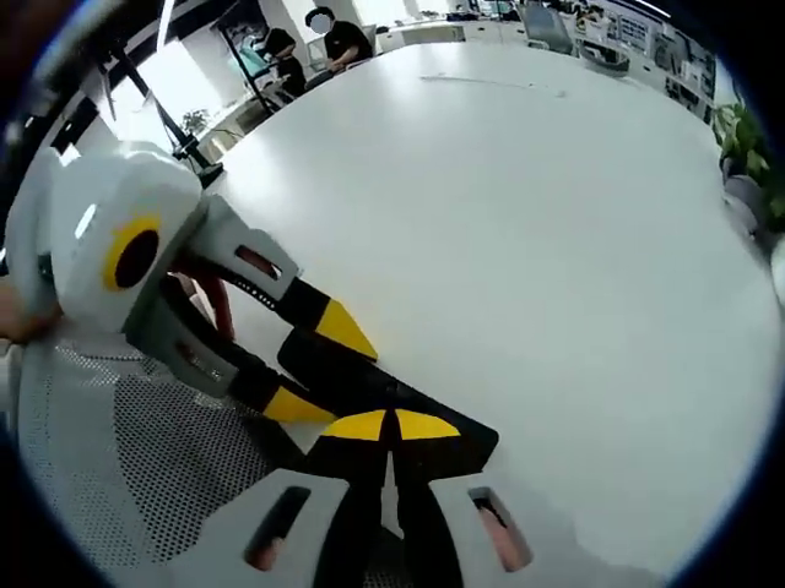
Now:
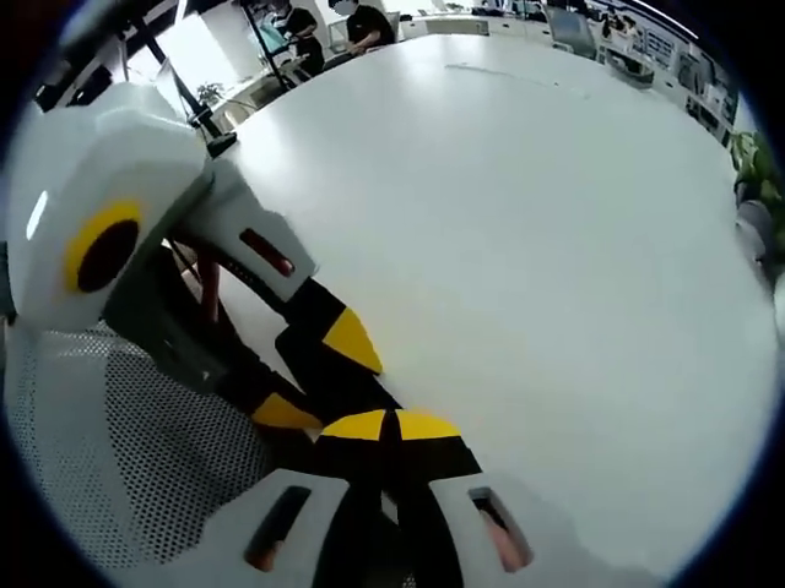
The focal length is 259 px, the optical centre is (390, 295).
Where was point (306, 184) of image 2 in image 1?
[294, 207]
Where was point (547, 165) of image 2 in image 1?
[532, 166]
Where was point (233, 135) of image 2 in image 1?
[220, 165]
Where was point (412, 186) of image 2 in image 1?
[398, 201]
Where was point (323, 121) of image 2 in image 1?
[307, 142]
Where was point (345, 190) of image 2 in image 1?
[332, 211]
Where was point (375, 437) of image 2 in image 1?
on the gripper
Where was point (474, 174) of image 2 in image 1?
[458, 183]
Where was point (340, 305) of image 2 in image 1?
moved
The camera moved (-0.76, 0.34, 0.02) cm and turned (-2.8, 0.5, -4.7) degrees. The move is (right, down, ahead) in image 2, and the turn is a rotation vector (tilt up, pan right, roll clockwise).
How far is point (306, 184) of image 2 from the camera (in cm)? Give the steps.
Same point in image 1: (294, 207)
Lens distortion: too large to triangulate
Depth ≈ 25.5 cm
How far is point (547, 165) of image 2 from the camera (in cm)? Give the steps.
Same point in image 1: (532, 166)
Lens distortion: too large to triangulate
Depth ≈ 18.9 cm
